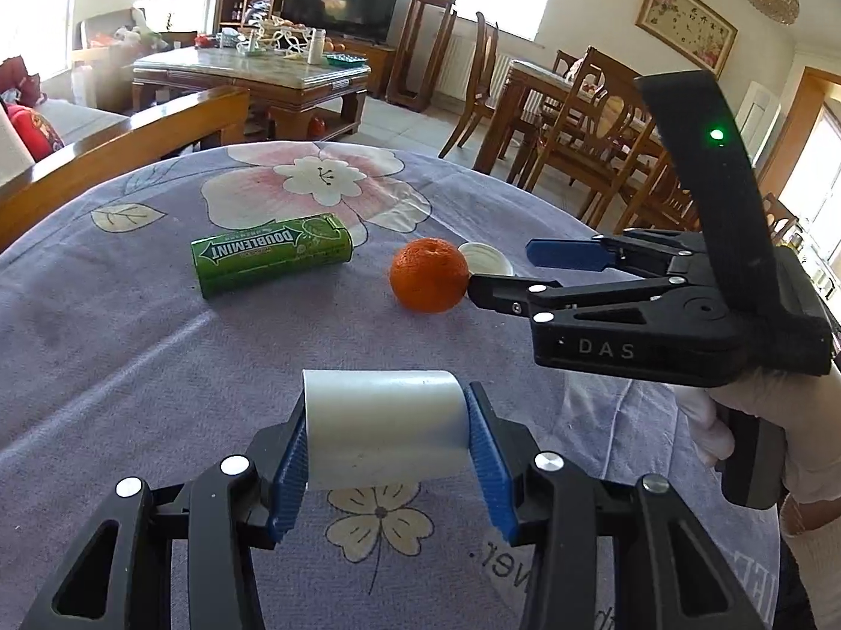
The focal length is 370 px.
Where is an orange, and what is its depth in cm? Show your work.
Position in the image: (429, 275)
Endpoints: (388, 276), (469, 276)
Size in pixels = 469 - 388 = 81 px
Real size ≈ 3.8 cm
Depth = focal length * real size / size in pixels = 370 * 3.8 / 81 = 17.4 cm
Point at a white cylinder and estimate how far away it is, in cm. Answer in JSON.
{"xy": [387, 431], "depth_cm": 10.0}
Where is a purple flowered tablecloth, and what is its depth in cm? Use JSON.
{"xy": [101, 353], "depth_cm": 11.9}
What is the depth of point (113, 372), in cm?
11.6
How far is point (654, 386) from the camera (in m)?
0.181
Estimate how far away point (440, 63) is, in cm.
268.9
